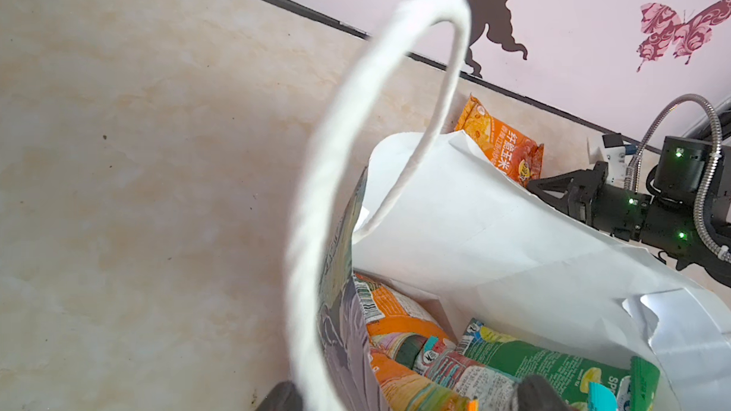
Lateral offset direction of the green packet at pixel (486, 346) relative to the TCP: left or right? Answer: Easy: right.
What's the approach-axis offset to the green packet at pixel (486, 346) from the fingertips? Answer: Around 0.150 metres to go.
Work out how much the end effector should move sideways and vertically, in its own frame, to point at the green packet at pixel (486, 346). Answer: Go 0.061 metres right and 0.150 metres down.
